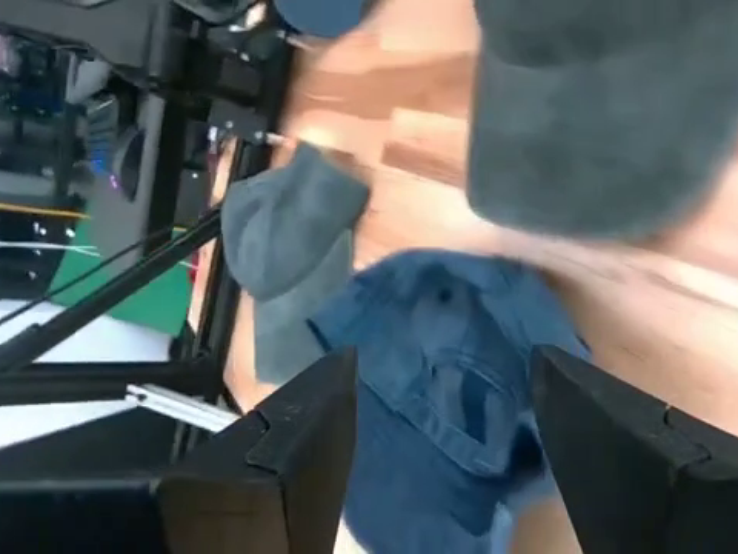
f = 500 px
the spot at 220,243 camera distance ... 63.3 cm
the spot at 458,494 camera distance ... 28.3 cm
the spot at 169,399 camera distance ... 58.3 cm
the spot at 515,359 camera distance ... 25.8 cm
